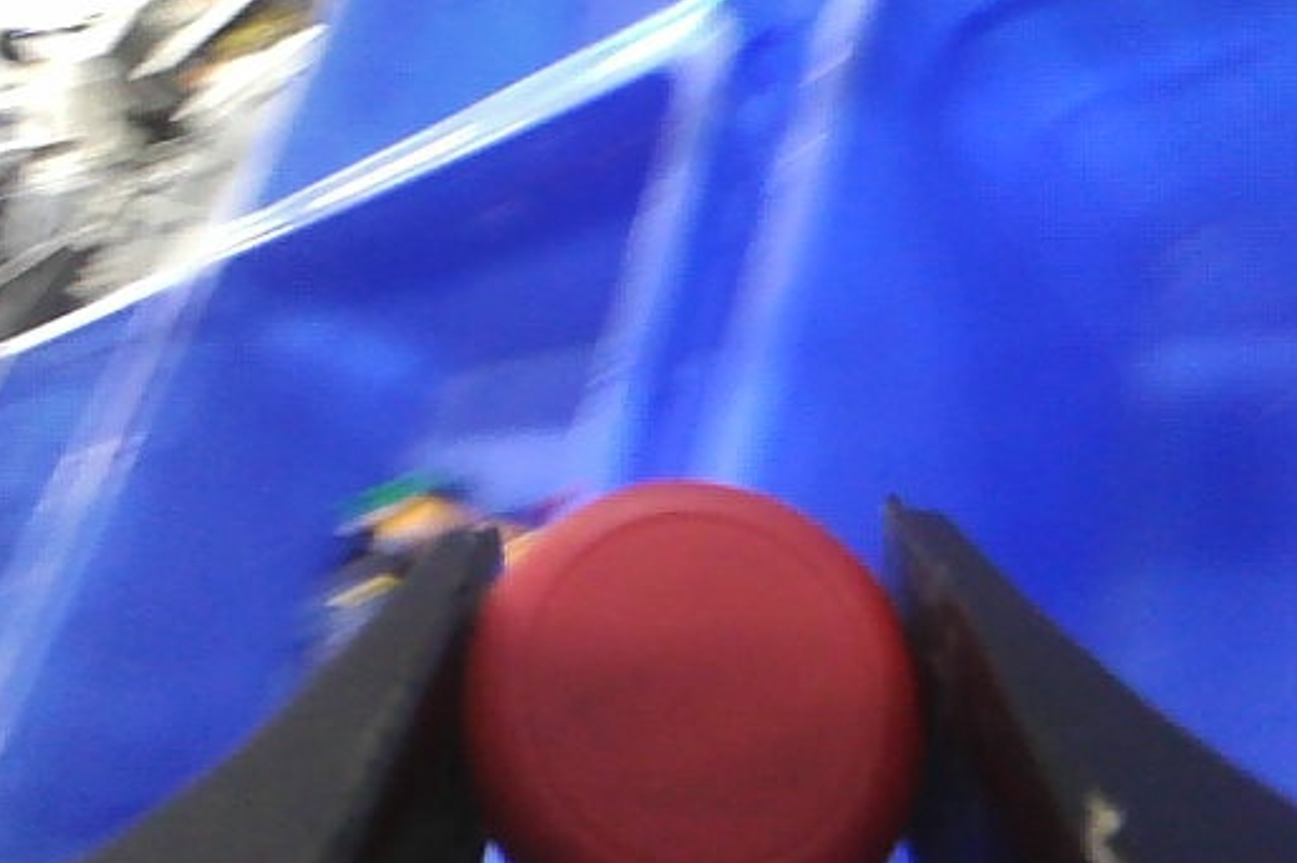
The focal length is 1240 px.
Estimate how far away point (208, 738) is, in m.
0.64
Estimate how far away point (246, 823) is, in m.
0.07
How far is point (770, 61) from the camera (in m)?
0.41
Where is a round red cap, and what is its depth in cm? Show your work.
Pixel: (690, 695)
Edges: (468, 695), (914, 695)
Size in the image = 914 - 468 = 446 px
Actual size ≈ 3.5 cm
Distance = focal length · actual size / size in the image = 1240 · 3.5 / 446 = 9.7 cm
